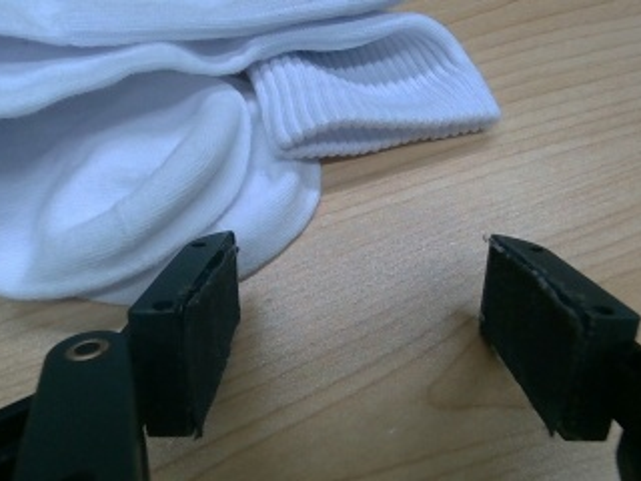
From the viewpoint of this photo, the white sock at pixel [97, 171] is 4in away.
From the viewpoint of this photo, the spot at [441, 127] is 5in away.
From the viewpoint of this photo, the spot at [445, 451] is 4in away.
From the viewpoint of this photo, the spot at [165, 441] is 4in away.
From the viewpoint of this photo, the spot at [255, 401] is 4in away.
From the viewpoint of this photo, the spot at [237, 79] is 5in away.
